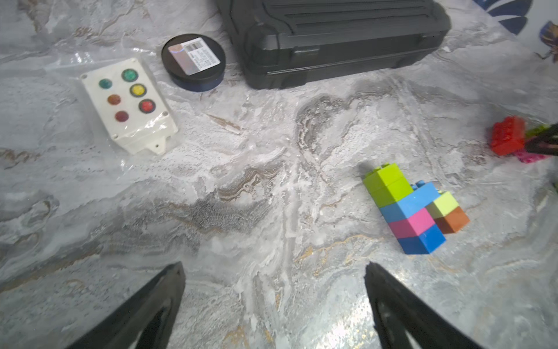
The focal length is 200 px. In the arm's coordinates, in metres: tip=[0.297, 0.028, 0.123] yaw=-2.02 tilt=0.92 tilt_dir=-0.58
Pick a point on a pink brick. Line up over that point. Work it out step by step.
Pink brick: at (411, 227)
Spot straight below the gripper: (255, 269)
Gap right in the image ≈ 0.166 m
Gap up in the image ≈ 0.039 m
Image right, in the arm's axes = (cos(yaw), sin(yaw)) = (cos(-2.02), sin(-2.02)) = (-0.434, -0.901)
Image up, in the arm's axes = (-sin(yaw), cos(yaw)) = (0.901, -0.434)
Move = gap right × image right + gap up × image up = 0.166 × (-0.434, -0.901) + 0.039 × (0.901, -0.434) = (-0.037, -0.166) m
Goal = tip + move = (0.297, 0.028) + (-0.037, -0.166) = (0.260, -0.138) m
Distance to move = √((-0.037)² + (-0.166)²) = 0.170 m
Already lined up (within 0.02 m)? 0.170 ≥ 0.02, so no
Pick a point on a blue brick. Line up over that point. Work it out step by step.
Blue brick: at (398, 211)
Spot straight below the gripper: (255, 269)
Gap right in the image ≈ 0.158 m
Gap up in the image ≈ 0.055 m
Image right, in the arm's axes = (cos(yaw), sin(yaw)) = (cos(-2.02), sin(-2.02)) = (-0.434, -0.901)
Image up, in the arm's axes = (-sin(yaw), cos(yaw)) = (0.901, -0.434)
Move = gap right × image right + gap up × image up = 0.158 × (-0.434, -0.901) + 0.055 × (0.901, -0.434) = (-0.019, -0.166) m
Goal = tip + move = (0.297, 0.028) + (-0.019, -0.166) = (0.278, -0.138) m
Distance to move = √((-0.019)² + (-0.166)²) = 0.167 m
Already lined up (within 0.02 m)? 0.167 ≥ 0.02, so no
